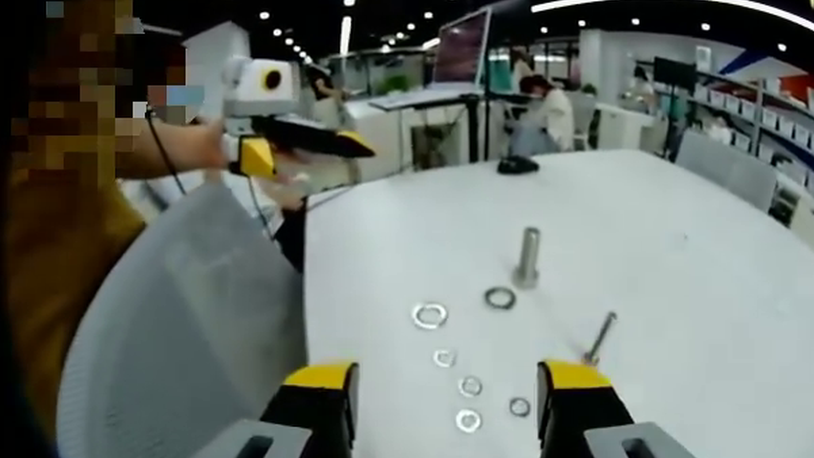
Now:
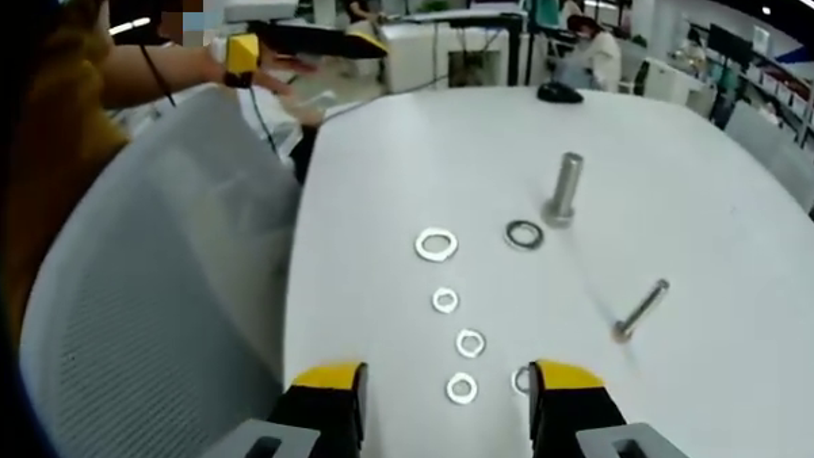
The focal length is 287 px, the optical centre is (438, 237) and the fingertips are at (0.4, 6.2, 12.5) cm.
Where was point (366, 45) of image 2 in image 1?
[355, 144]
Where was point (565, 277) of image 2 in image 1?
[537, 326]
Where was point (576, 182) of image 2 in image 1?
[537, 250]
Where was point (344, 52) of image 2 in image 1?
[339, 151]
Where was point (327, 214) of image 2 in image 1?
[330, 299]
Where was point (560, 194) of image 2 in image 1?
[524, 262]
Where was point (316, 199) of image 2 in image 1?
[317, 287]
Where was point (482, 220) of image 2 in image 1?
[464, 289]
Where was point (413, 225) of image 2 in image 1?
[406, 300]
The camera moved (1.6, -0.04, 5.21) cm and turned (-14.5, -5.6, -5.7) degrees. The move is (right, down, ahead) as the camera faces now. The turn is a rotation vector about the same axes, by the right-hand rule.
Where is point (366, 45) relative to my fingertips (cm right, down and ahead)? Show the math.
Same point in image 1: (355, 144)
Lens distortion: too large to triangulate
Estimated depth ≈ 20.8 cm
Right of the camera ≈ -6.4 cm
Down from the camera ≈ -17.1 cm
Offset = (right, down, depth) - fingertips = (-6.4, -17.1, 20.8) - (0.4, 6.2, 12.5) = (-6.8, -23.3, 8.3) cm
If I closed now, would that point be between the fingertips? no
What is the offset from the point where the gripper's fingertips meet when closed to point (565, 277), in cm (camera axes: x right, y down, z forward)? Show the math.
Same point in image 1: (537, 326)
Lens distortion: too large to triangulate
Estimated depth ≈ 20.6 cm
Right of the camera ≈ 9.9 cm
Down from the camera ≈ 3.1 cm
Offset = (right, down, depth) - fingertips = (9.9, 3.1, 20.6) - (0.4, 6.2, 12.5) = (9.5, -3.1, 8.1) cm
If I closed now, would that point be between the fingertips? no
